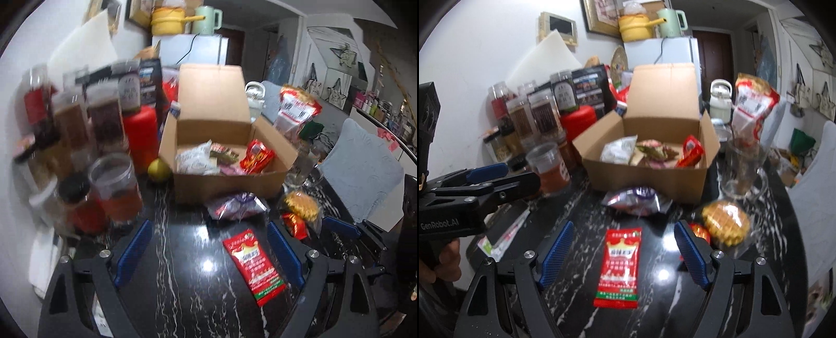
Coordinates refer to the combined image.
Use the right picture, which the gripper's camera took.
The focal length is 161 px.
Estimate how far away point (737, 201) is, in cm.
26.8
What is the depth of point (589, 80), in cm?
42.6
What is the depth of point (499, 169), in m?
0.158
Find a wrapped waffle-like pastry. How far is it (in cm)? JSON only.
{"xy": [725, 225], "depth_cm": 19.7}
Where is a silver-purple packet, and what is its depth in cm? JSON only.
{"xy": [634, 199], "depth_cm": 27.7}
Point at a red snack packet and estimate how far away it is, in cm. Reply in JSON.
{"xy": [618, 267], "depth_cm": 20.6}
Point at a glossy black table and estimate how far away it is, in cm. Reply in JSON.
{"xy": [579, 215], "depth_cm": 30.9}
